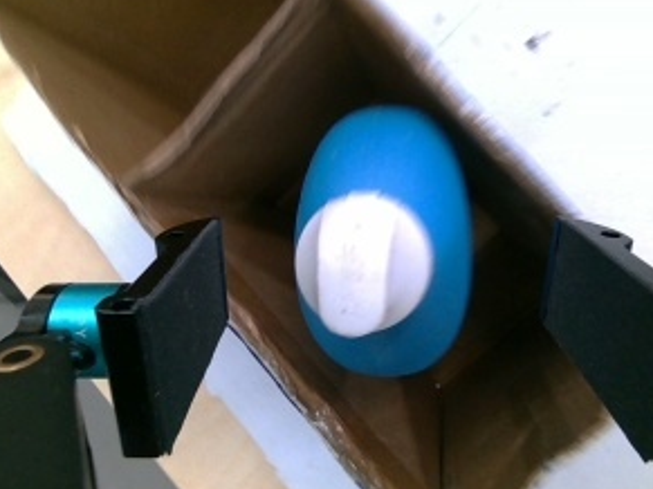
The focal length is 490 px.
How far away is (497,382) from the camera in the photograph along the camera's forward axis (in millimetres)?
230

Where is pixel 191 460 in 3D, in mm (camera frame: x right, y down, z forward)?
(-98, 158, 359)

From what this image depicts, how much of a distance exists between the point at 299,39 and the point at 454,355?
20.7 cm

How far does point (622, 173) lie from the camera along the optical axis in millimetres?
272

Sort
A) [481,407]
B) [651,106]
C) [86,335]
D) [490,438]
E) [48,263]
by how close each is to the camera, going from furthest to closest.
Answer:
[48,263] > [651,106] > [481,407] > [490,438] > [86,335]

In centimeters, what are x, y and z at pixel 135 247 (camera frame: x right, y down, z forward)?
(-13.8, 0.2, 35.9)

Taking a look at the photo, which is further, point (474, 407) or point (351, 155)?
point (474, 407)

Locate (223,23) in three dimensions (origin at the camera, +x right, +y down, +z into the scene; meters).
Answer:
(-0.060, -0.129, 0.284)

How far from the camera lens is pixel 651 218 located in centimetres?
26.9

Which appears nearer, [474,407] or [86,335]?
[86,335]

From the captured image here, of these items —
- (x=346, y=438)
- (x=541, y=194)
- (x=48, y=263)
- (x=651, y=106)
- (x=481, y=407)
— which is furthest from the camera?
(x=48, y=263)

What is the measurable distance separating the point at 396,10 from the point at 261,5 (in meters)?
0.083

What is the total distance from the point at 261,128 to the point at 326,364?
0.099 metres

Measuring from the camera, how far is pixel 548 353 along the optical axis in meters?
0.208

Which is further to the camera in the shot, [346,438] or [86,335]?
[346,438]

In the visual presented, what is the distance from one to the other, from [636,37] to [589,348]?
260 millimetres

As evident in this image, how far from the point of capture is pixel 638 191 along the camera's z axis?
0.886 ft

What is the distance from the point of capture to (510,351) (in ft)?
0.826

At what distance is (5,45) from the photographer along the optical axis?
17.1 cm

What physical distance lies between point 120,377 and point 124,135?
15.0 centimetres

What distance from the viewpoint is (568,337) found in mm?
97

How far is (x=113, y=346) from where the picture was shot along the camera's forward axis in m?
0.070

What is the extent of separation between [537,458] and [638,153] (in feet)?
0.670
